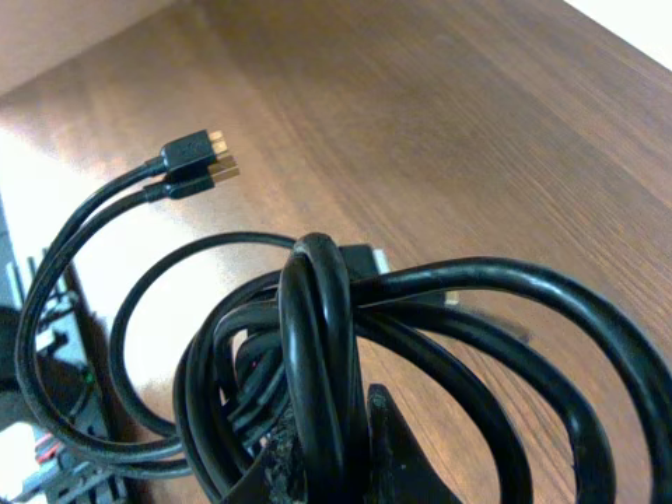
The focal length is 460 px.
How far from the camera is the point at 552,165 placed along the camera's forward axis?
50.4 cm

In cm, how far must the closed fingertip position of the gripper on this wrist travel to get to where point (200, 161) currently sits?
13.3

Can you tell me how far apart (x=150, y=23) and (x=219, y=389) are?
802mm

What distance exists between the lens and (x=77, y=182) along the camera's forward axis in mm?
626

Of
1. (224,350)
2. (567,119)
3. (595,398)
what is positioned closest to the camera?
(224,350)

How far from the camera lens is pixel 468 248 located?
0.48 meters

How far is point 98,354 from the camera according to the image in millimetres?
504

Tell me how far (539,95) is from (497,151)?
0.10m

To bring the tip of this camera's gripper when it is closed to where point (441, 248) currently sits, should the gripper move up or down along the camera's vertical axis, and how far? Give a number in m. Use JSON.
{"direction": "up", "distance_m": 0.038}

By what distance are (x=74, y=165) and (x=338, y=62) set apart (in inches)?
15.65

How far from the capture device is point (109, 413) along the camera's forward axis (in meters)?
0.46

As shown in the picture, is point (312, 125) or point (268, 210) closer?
point (268, 210)

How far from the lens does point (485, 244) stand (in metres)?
0.48

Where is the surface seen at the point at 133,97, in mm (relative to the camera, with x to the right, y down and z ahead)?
(-302, -232, 683)

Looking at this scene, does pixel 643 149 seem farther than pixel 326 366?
Yes

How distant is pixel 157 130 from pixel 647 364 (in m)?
0.67

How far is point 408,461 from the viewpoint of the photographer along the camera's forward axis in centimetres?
6.3

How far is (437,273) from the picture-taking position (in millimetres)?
100

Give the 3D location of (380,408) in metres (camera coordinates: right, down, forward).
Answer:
(0.008, 0.028, 0.081)

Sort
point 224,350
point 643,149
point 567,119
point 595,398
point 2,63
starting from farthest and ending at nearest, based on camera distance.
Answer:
point 2,63 > point 567,119 > point 643,149 > point 595,398 > point 224,350

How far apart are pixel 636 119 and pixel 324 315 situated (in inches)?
22.41

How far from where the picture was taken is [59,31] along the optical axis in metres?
0.71

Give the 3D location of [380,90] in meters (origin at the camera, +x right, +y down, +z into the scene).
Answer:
(0.059, -0.215, 0.601)

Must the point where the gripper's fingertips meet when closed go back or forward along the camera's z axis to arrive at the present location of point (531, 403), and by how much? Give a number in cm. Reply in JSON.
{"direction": "forward", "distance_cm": 30.7}

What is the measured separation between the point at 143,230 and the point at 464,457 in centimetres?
44.4

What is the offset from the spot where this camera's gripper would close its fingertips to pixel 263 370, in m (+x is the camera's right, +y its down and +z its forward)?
(-0.023, 0.000, 0.038)
